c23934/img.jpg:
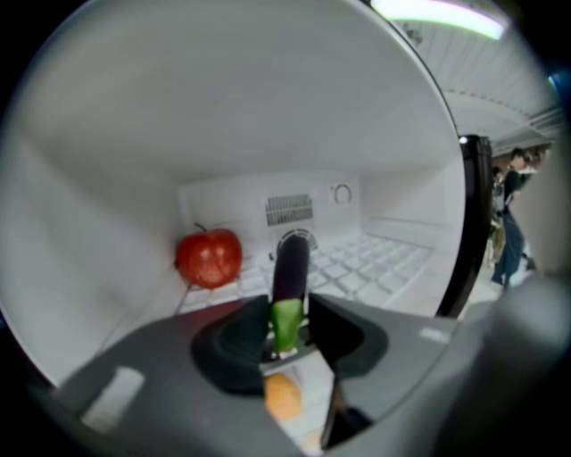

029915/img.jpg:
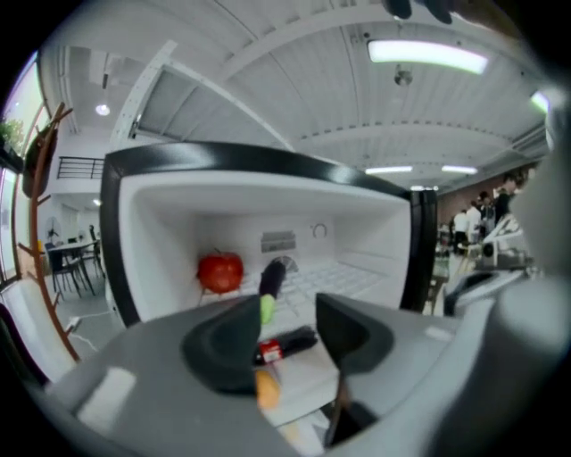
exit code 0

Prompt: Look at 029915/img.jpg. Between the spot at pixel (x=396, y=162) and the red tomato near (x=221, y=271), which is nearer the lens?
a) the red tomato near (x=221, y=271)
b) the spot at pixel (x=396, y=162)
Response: a)

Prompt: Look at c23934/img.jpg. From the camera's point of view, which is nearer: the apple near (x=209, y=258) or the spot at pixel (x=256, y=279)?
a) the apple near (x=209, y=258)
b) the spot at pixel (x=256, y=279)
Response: a)

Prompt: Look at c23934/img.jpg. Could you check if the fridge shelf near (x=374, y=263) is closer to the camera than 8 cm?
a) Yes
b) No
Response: b)

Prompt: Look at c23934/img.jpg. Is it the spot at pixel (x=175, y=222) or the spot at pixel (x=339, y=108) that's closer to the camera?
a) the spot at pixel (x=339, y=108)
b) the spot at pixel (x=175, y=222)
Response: a)

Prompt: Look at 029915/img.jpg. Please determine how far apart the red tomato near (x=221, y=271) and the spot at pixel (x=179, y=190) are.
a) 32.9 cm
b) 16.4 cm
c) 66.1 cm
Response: b)

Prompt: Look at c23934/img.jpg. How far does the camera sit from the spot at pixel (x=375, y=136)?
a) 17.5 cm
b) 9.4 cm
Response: b)

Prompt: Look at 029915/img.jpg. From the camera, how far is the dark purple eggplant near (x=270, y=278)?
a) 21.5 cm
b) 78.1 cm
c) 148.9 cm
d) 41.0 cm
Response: a)

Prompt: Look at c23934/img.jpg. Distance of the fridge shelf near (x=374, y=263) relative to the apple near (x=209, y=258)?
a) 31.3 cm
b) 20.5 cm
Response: b)

